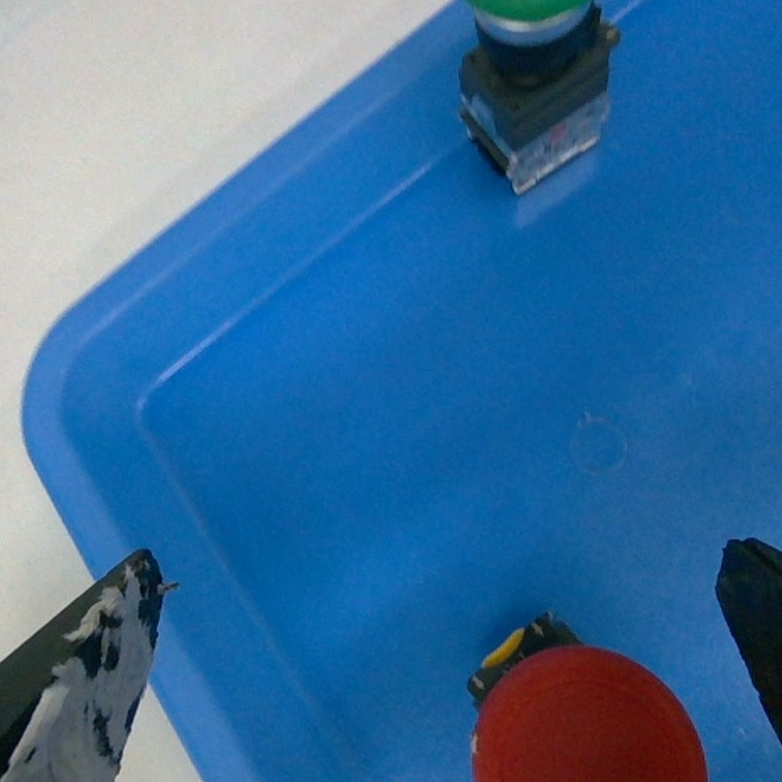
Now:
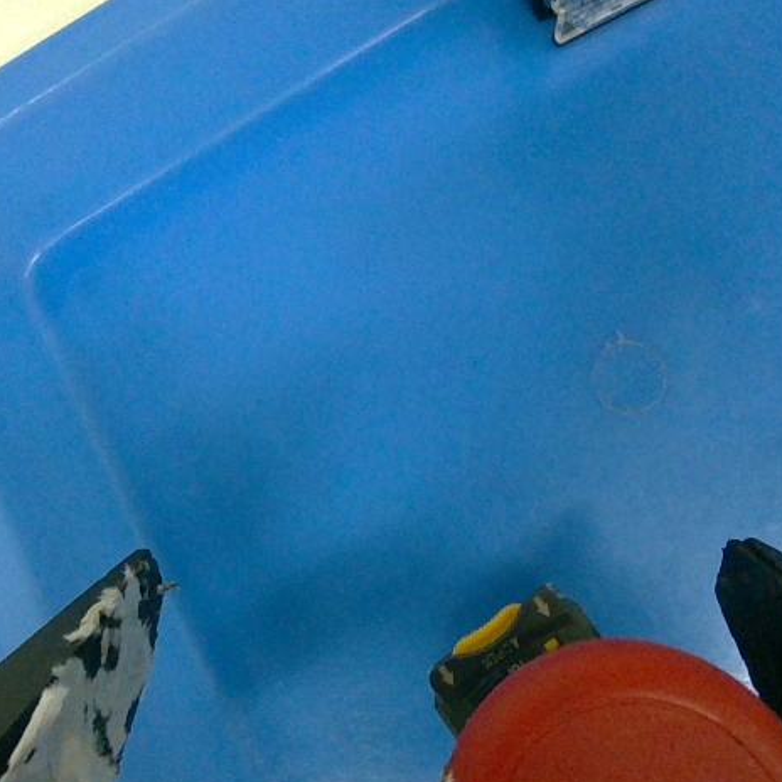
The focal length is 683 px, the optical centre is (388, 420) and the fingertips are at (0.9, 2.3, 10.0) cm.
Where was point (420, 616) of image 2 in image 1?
[459, 643]
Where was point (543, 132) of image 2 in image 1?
[513, 261]
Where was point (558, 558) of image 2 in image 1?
[559, 591]
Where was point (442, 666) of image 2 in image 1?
[474, 676]
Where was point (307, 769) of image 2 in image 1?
[390, 766]
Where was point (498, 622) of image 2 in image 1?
[510, 642]
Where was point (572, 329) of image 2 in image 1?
[551, 413]
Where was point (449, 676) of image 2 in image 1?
[480, 683]
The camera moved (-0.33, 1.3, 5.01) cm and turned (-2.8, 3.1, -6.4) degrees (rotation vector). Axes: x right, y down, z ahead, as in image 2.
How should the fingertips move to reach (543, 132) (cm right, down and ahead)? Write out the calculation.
In image 1: (513, 261)
Lens distortion: small
Corrected for the turn = (513, 261) rotated by (2.8, -3.1, 6.4) degrees = (495, 240)
Disparity in y = 240 - 132 = 108 px
Pixels from centre = 240 - 420 = -180 px
Depth = (focal length * move down - pixels from centre * move ahead) / disparity = (683 * 1.3 - (-180) * 5.01) / 108 = (887.9 - (-901.8)) / 108 = 1789.7 / 108 = 16.6 cm
Right of the camera = (x - centre x) * depth / focal length = (543 - 388) * 16.6 / 683 = 3.8 cm
Down from the camera = (y - centre y) * depth / focal length = (132 - 420) * 16.6 / 683 = -7.0 cm
Offset = (right, down, depth) - fingertips = (3.8, -7.0, 16.6) - (0.9, 2.3, 10.0) = (2.9, -9.3, 6.6) cm
Between the fingers? no
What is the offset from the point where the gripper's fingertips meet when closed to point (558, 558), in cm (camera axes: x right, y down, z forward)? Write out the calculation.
In image 1: (559, 591)
Lens distortion: small
Corrected for the turn = (559, 591) rotated by (2.8, -3.1, 6.4) degrees = (501, 570)
Disparity in x = 501 - 558 = -57 px
Pixels from centre = 501 - 388 = 113 px
Depth = (focal length * move right - pixels from centre * move ahead) / disparity = (683 * (-0.33) - 113 * 5.01) / (-57) = (-225.39 - 566.13) / (-57) = -791.52 / (-57) = 13.9 cm
Right of the camera = (x - centre x) * depth / focal length = (558 - 388) * 13.9 / 683 = 3.5 cm
Down from the camera = (y - centre y) * depth / focal length = (558 - 420) * 13.9 / 683 = 2.8 cm
Offset = (right, down, depth) - fingertips = (3.5, 2.8, 13.9) - (0.9, 2.3, 10.0) = (2.6, 0.5, 3.9) cm
Between the fingers? no
